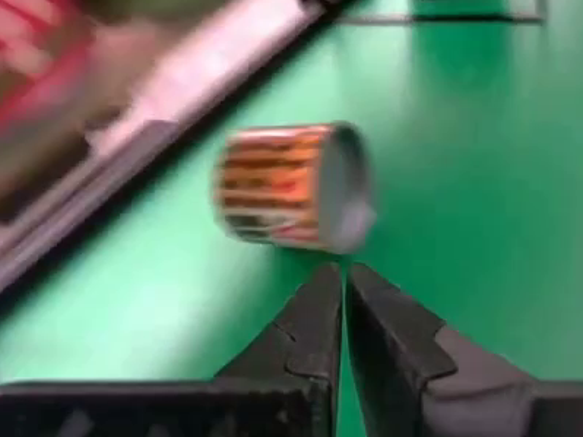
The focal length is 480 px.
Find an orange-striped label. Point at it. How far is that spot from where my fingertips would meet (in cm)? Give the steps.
Where the fingertips would meet: at (343, 283), depth: about 11.0 cm
Orange-striped label: at (294, 184), depth: about 20.4 cm
Forward = object depth - fingertip depth = 20.4 - 11.0 = 9.4 cm
Right of the fingertips: about -1.2 cm
Down from the fingertips: about -2.6 cm
Distance = sqrt(forward^2 + right^2 + down^2) = sqrt(9.4^2 + (-1.2)^2 + (-2.6)^2) = 9.8 cm
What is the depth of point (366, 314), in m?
0.082
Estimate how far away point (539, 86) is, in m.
0.279
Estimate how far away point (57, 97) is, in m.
0.115
